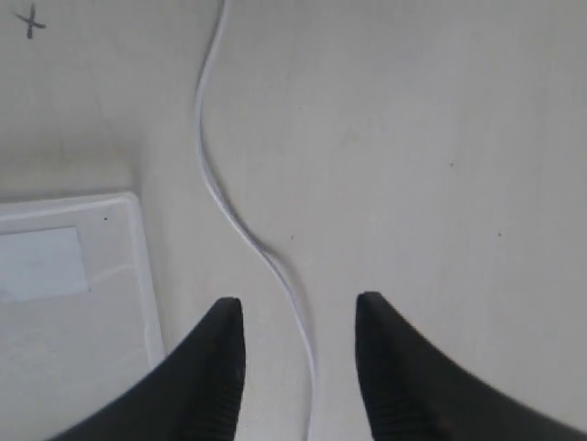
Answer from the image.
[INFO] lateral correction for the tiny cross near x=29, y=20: Left
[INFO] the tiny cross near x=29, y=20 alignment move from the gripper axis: Left 8.9 cm; up 7.7 cm
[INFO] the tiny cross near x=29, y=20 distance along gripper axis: 6.5 cm
